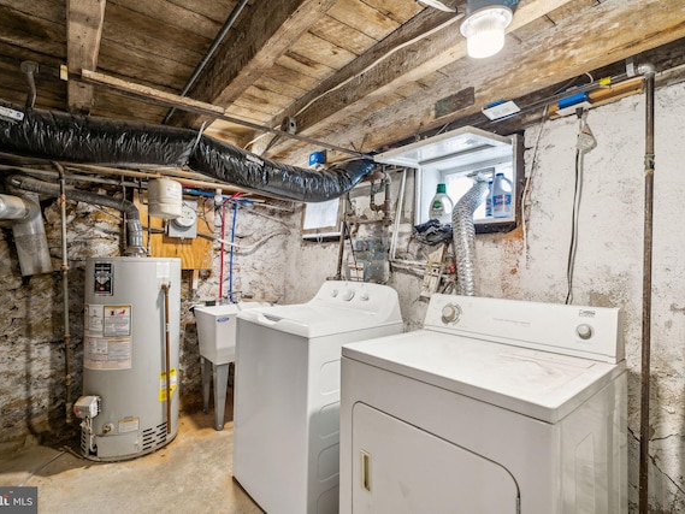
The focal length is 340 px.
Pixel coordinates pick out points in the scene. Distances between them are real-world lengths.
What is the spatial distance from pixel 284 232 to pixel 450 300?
2.14m

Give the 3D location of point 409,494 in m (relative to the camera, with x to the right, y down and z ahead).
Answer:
(0.20, 0.70, 1.02)

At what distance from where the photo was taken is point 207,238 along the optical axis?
2.92 meters

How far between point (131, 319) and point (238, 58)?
5.58ft

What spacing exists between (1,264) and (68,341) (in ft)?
2.07

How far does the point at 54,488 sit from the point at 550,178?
297 cm

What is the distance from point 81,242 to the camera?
2452 mm

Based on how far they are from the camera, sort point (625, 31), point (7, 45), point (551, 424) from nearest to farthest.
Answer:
point (551, 424)
point (625, 31)
point (7, 45)

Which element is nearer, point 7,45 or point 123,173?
point 7,45

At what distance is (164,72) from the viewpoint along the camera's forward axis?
159 centimetres

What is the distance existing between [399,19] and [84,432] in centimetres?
284

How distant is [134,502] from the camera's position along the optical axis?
1.77 meters

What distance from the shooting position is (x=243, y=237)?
3179 mm

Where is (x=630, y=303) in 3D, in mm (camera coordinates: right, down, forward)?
(1060, 173, 1276)

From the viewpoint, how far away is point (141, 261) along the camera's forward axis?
2190mm

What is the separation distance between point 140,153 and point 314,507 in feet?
5.69

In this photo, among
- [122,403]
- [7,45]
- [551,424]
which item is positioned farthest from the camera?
[122,403]

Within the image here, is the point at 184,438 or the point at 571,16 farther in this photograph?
the point at 184,438

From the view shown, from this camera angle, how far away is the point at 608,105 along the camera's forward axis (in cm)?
134

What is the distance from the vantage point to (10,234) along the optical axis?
86.9 inches

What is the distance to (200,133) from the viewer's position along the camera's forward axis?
164 cm

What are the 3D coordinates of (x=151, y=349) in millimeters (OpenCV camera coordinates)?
(-1239, 600, 2213)

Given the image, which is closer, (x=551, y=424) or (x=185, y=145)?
(x=551, y=424)
